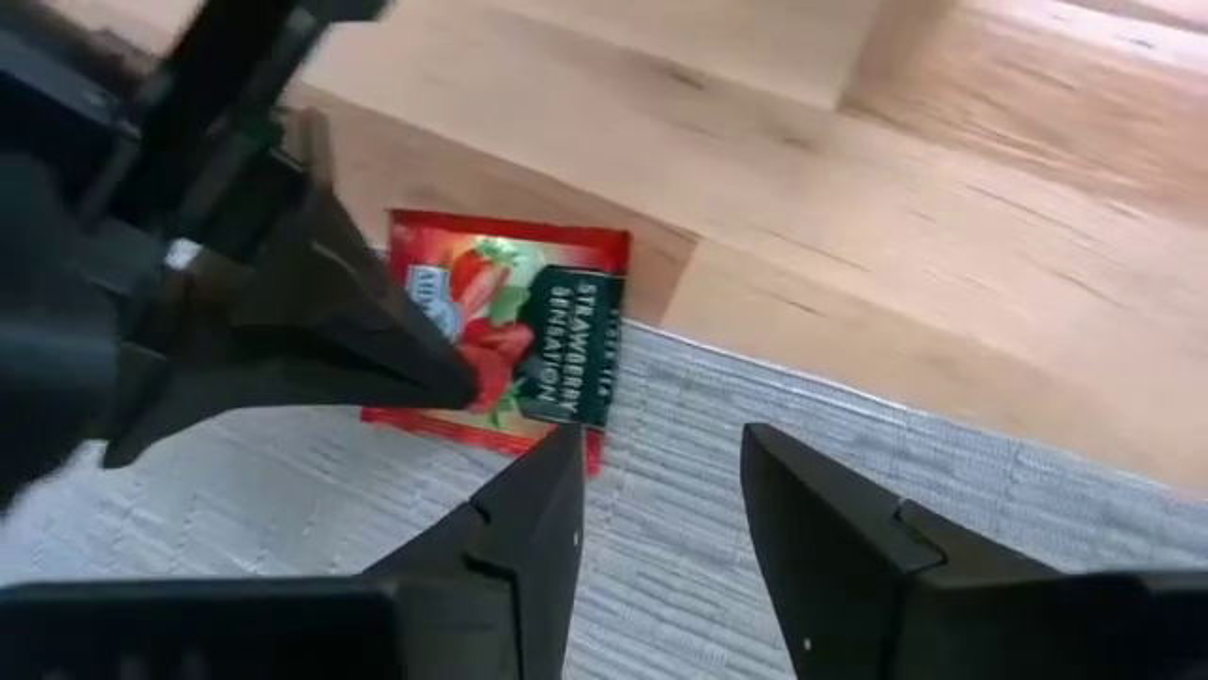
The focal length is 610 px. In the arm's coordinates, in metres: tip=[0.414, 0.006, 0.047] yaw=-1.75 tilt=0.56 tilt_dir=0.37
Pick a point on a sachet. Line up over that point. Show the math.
Sachet: at (538, 331)
Where the gripper would land: (712, 434)
Offset right in the picture ≈ -0.050 m
Offset up in the picture ≈ 0.029 m
Picture right, in the arm's axes = (cos(yaw), sin(yaw)) = (cos(-1.75), sin(-1.75)) = (-0.178, -0.984)
Picture up, in the arm's axes = (-sin(yaw), cos(yaw)) = (0.984, -0.178)
Move = offset right · picture right + offset up · picture up = -0.050 · (-0.178, -0.984) + 0.029 · (0.984, -0.178) = (0.037, 0.044) m
Target = tip + move = (0.414, 0.006) + (0.037, 0.044) = (0.451, 0.050) m
Length of the move = √(0.037² + 0.044²) = 0.057 m
Already lined up (within 0.02 m)? 0.057 ≥ 0.02, so no
